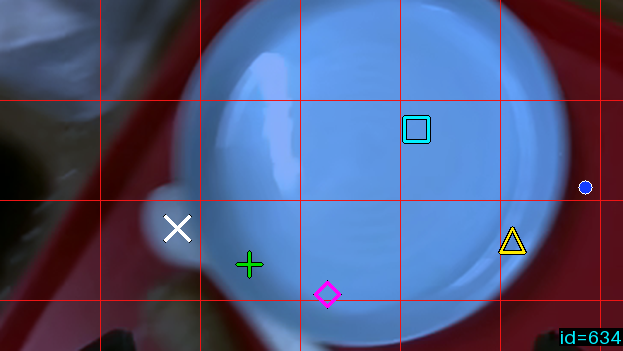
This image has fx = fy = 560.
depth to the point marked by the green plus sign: 28.2 cm
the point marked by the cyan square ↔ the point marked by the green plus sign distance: 10.8 cm
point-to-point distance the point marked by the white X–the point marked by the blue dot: 20.6 cm
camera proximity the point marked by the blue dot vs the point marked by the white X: the point marked by the blue dot
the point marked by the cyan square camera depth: 27.5 cm
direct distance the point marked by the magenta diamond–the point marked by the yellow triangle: 9.1 cm
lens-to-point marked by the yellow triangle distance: 24.5 cm
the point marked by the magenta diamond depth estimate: 27.3 cm
